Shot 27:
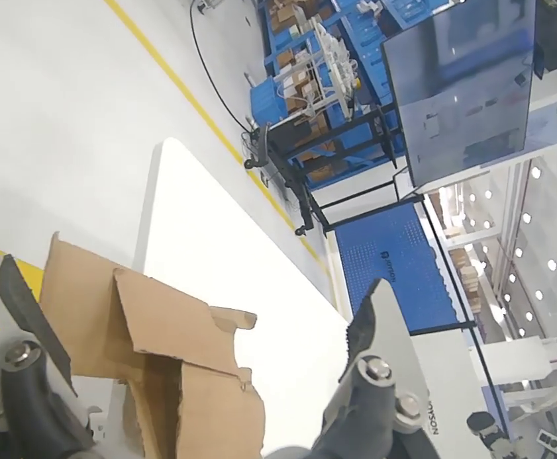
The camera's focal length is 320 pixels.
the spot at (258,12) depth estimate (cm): 529
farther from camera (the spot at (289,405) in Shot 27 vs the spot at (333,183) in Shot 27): spot at (333,183) in Shot 27
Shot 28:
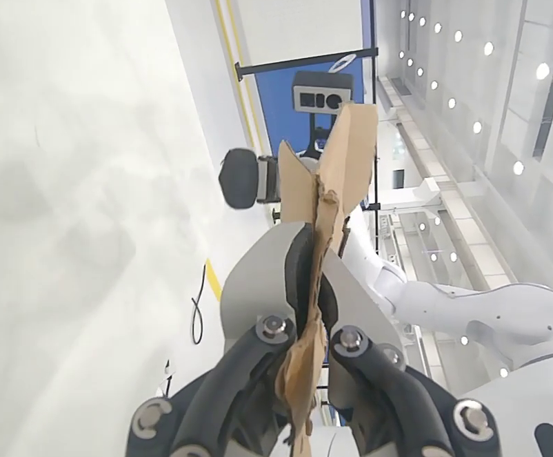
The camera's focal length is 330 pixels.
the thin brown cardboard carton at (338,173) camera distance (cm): 14
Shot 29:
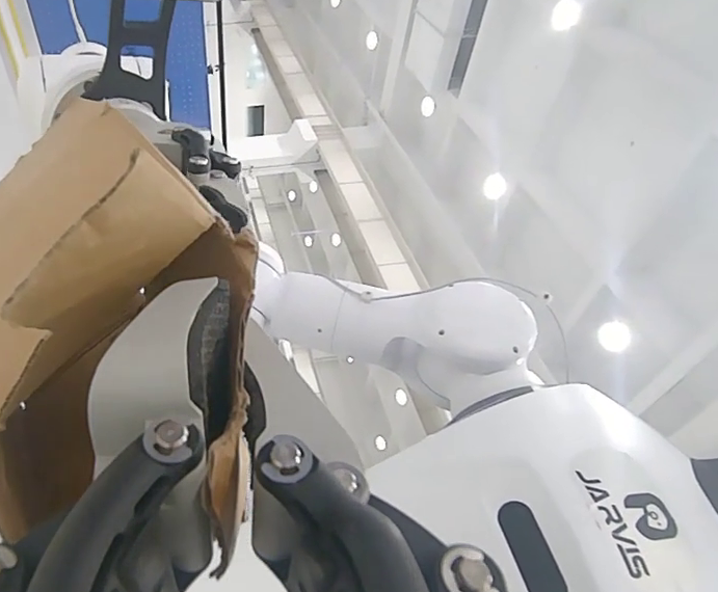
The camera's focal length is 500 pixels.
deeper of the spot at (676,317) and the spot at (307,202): spot at (307,202)
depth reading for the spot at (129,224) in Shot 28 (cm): 39
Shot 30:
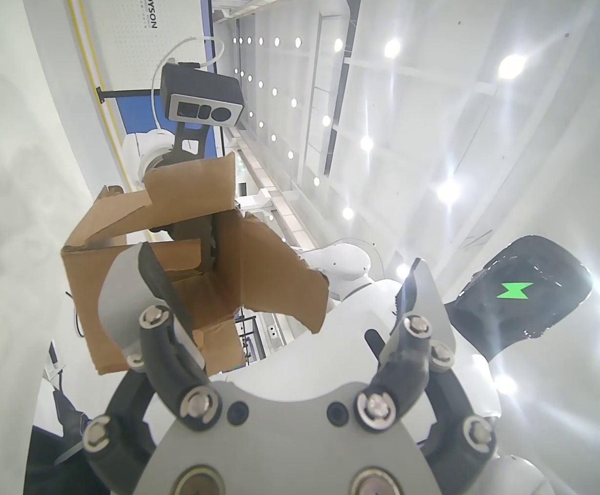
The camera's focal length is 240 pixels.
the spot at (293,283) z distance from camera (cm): 12
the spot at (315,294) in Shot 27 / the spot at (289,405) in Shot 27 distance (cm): 30
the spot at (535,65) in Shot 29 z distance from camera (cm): 502
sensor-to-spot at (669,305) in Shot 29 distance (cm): 460
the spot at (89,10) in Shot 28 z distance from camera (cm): 35
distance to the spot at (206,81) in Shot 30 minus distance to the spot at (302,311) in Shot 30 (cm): 7
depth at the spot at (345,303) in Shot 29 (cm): 54
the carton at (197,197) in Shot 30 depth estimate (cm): 10
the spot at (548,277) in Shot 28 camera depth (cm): 439
